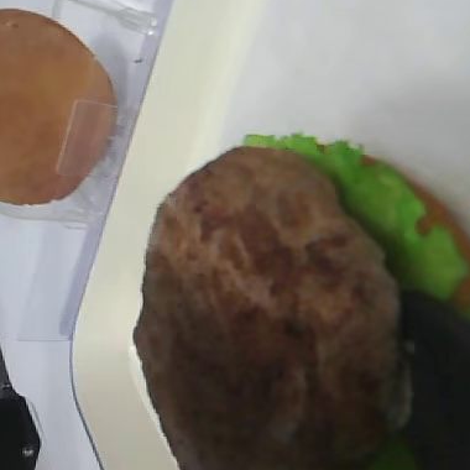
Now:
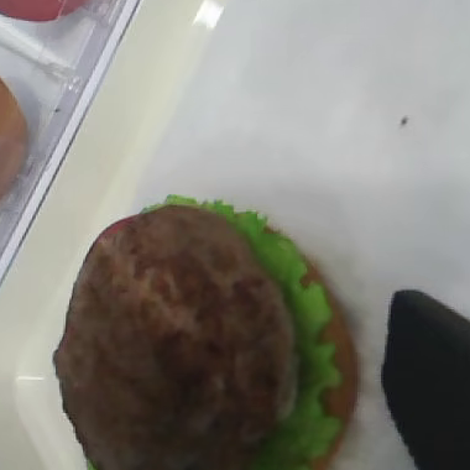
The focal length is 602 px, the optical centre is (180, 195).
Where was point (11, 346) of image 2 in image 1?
[119, 320]
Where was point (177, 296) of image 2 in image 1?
[248, 262]
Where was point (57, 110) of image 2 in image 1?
[139, 60]
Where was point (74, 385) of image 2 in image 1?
[154, 369]
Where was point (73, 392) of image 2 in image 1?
[154, 377]
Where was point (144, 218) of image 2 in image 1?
[205, 168]
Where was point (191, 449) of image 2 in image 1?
[277, 459]
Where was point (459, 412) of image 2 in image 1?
on the gripper
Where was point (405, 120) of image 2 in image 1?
out of view
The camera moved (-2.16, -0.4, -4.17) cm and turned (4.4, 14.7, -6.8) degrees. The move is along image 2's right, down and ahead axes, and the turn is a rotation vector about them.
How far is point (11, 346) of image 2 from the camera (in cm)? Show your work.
In image 1: (119, 320)
Lens distortion: small
With the camera's turn undone = (119, 320) rotated by (-4.4, -14.7, 6.8) degrees = (-67, 361)
Disparity in x = -67 - 11 = -78 px
Pixels from centre = -67 - 180 = -247 px
Depth = (focal length · move right - pixels from centre · move ahead) / disparity = (602 · (-2.16) - (-247) · (-4.17)) / (-78) = (-1300.32 - 1029.99) / (-78) = -2330.31 / (-78) = 29.9 cm
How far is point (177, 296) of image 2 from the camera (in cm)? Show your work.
In image 1: (248, 262)
Lens distortion: small
With the camera's turn undone = (248, 262) rotated by (-4.4, -14.7, 6.8) degrees = (81, 308)
Disparity in x = 81 - 177 = -96 px
Pixels from centre = 81 - 180 = -99 px
Depth = (focal length · move right - pixels from centre · move ahead) / disparity = (602 · (-2.16) - (-99) · (-4.17)) / (-96) = (-1300.32 - 412.83) / (-96) = -1713.15 / (-96) = 17.8 cm
